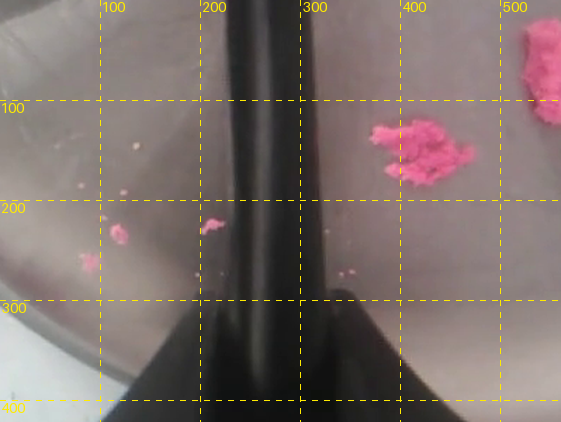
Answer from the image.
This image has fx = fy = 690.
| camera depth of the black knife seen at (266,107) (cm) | 11 |
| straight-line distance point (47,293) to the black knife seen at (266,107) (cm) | 6 |
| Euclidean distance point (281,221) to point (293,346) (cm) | 2 |
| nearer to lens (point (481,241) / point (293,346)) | point (293,346) |
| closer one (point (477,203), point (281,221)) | point (281,221) |
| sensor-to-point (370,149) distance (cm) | 14 |
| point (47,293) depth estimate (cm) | 13 |
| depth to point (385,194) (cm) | 14 |
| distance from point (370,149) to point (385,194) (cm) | 1 |
